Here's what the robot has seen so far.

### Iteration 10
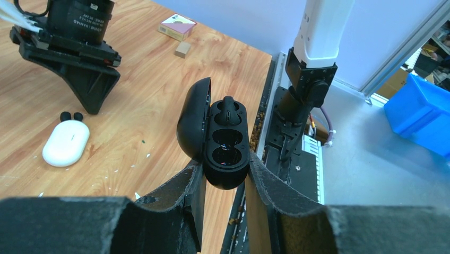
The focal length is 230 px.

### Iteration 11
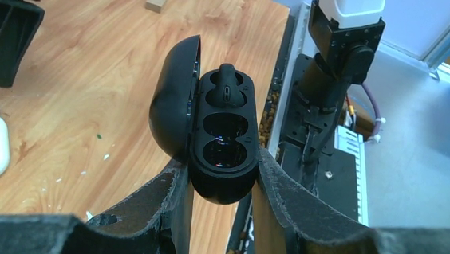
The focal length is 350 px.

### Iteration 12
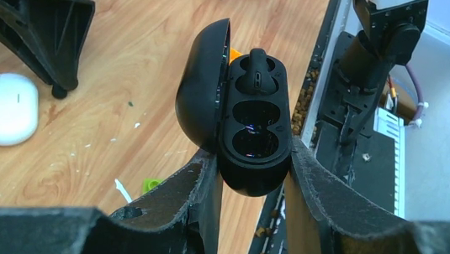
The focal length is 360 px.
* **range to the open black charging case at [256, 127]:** 122 mm.
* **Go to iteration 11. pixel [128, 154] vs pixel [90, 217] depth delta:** 52 mm.
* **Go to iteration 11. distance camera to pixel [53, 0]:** 460 mm.
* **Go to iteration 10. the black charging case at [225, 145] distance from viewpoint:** 122 mm.
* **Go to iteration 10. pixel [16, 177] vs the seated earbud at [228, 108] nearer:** The seated earbud at [228, 108].
